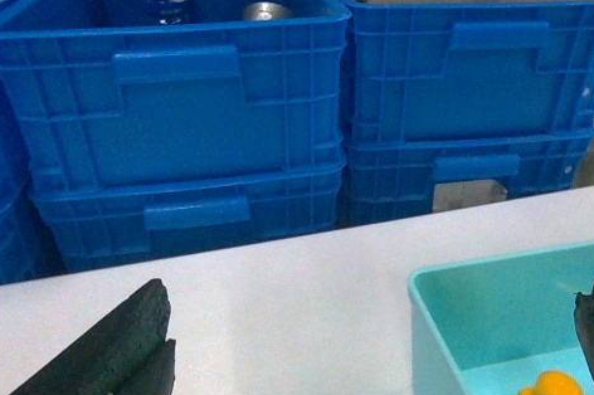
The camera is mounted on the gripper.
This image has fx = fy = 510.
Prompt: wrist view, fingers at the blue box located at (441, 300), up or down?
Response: down

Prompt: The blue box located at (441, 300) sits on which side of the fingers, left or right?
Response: right

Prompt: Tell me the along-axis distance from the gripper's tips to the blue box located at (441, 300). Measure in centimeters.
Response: 17.1 cm

